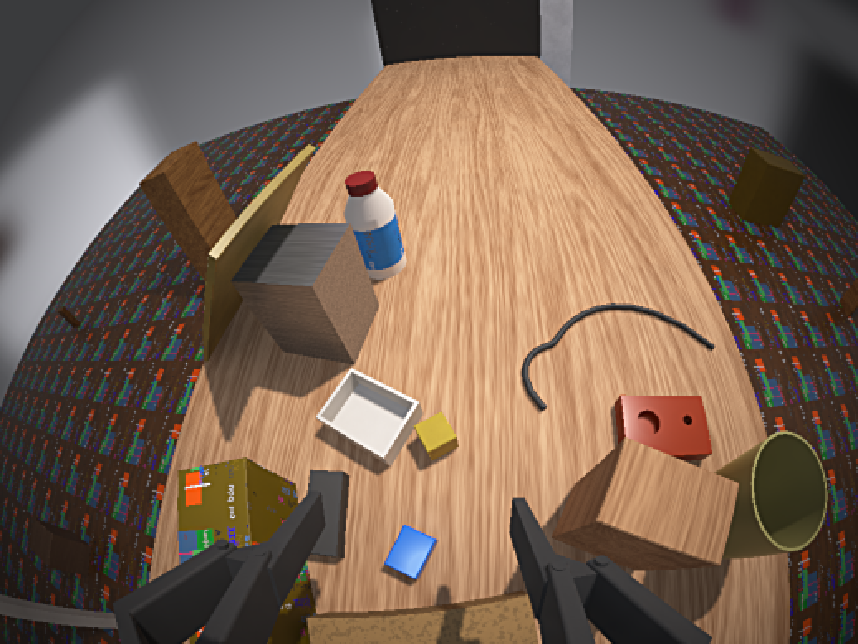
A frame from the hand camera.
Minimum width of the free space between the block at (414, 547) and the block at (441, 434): 2.2 in
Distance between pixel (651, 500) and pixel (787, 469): 5.8 in
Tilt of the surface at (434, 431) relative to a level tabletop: 0°
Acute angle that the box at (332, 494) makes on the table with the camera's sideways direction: 89°
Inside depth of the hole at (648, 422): 0.3 in
